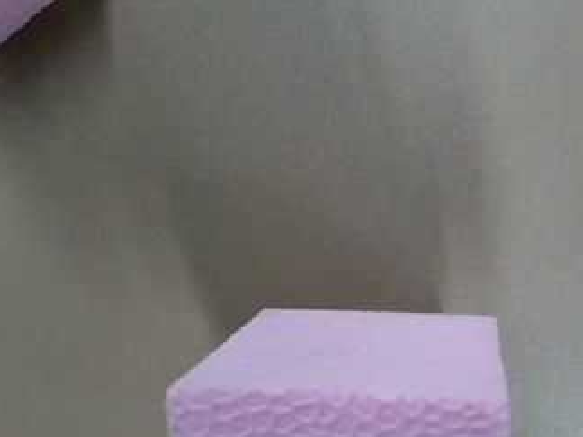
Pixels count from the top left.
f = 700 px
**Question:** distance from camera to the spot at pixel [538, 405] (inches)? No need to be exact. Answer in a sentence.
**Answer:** Looking through the camera, the spot at pixel [538, 405] is about 8 in away.

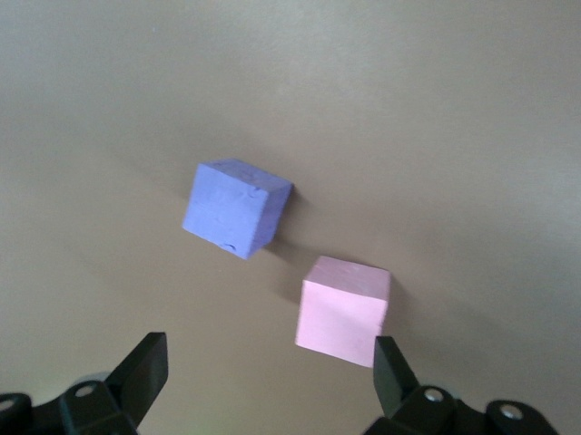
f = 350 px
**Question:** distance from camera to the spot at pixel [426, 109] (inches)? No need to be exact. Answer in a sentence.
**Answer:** Looking through the camera, the spot at pixel [426, 109] is about 11 in away.

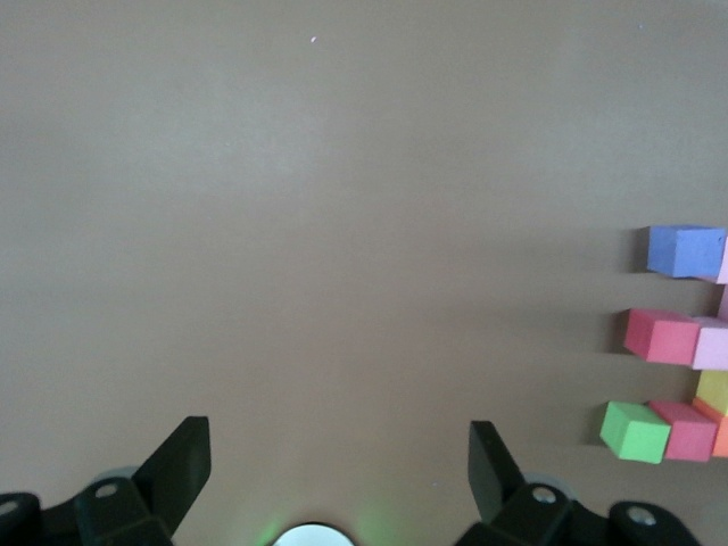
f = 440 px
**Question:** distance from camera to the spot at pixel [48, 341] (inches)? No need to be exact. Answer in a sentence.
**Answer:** Looking through the camera, the spot at pixel [48, 341] is about 27 in away.

